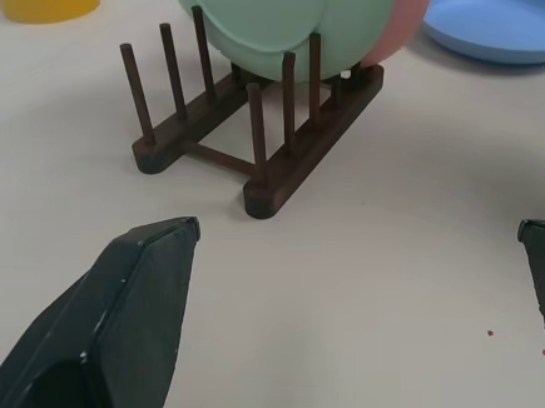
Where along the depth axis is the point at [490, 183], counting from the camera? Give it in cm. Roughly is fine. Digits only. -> 33
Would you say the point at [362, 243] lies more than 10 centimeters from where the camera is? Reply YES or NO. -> YES
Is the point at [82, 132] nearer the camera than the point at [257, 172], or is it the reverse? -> point at [257, 172]
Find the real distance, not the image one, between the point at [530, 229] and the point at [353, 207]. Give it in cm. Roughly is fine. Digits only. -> 22
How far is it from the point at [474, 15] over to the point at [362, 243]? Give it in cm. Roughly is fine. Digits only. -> 37
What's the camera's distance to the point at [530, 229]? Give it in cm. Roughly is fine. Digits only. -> 10
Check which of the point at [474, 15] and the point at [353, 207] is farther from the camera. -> point at [474, 15]
